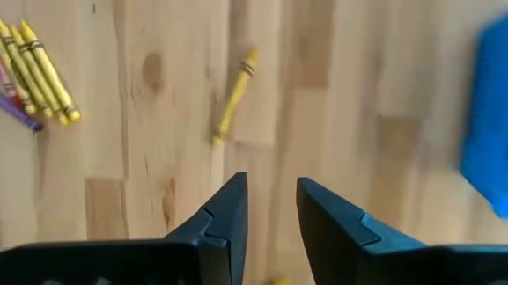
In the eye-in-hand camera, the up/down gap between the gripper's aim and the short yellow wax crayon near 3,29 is 5.8cm up.
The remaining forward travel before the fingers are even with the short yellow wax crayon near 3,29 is 16.5cm.
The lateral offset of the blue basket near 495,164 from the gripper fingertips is 16.2cm right.
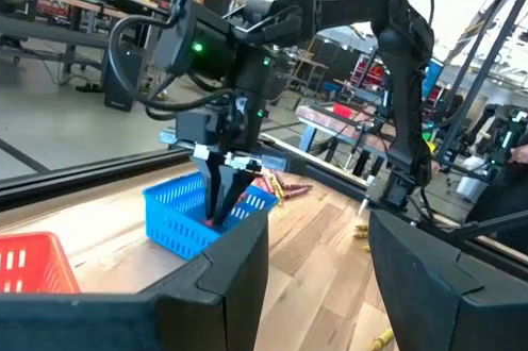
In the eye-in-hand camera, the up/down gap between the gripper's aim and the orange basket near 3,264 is 9.3cm down.
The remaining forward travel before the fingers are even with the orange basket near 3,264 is 10.9cm.
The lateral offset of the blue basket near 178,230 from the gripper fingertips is 13.0cm left.
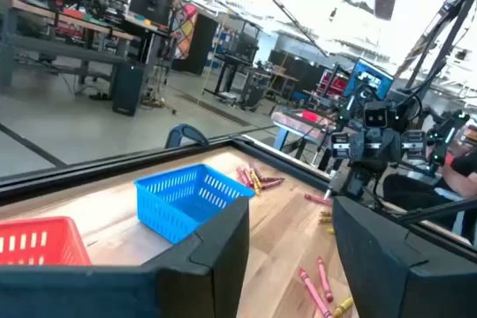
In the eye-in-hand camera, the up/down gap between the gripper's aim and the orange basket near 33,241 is 9.4cm down.
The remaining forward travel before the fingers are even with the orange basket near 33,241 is 11.0cm.
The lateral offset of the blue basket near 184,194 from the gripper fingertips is 15.0cm left.
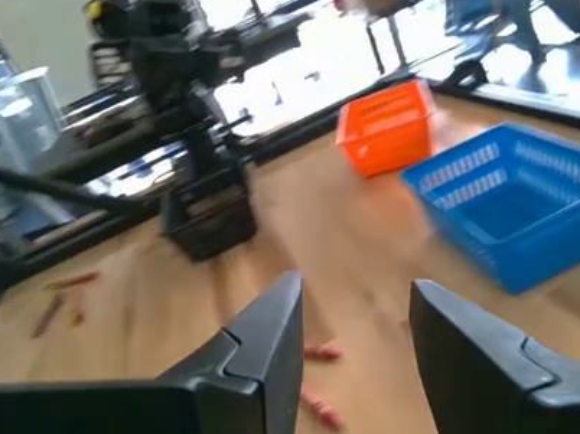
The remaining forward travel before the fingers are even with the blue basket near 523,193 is 29.4cm.
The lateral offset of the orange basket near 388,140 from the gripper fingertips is 6.0cm right.
